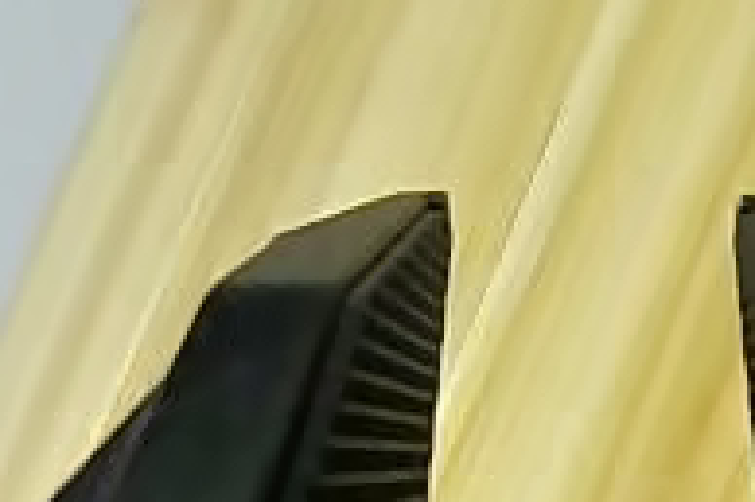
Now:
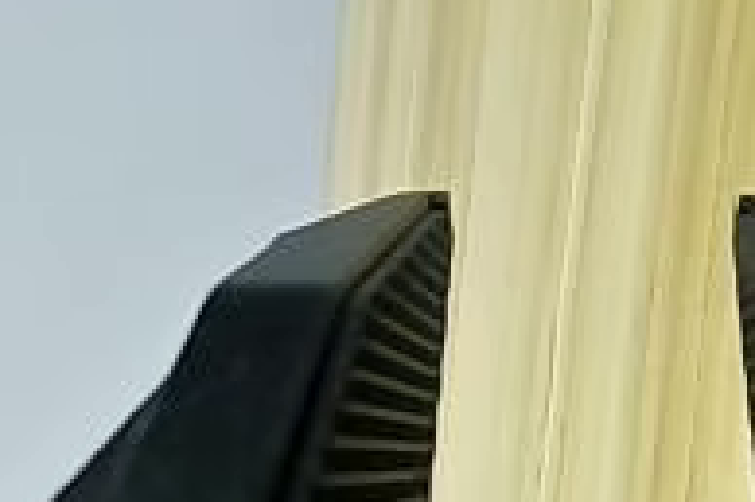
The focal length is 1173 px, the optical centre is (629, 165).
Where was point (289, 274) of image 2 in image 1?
on the gripper
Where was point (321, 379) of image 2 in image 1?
on the gripper
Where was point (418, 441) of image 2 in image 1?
on the gripper
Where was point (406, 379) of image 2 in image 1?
on the gripper
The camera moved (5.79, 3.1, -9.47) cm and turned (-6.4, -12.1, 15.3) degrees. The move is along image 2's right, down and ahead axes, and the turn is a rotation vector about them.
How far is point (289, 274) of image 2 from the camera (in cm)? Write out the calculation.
Match in image 1: it moves with the camera, so can't triangulate
Estimated depth ~ 7.5 cm
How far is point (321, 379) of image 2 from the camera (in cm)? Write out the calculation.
Match in image 1: it moves with the camera, so can't triangulate
Estimated depth ~ 6.7 cm
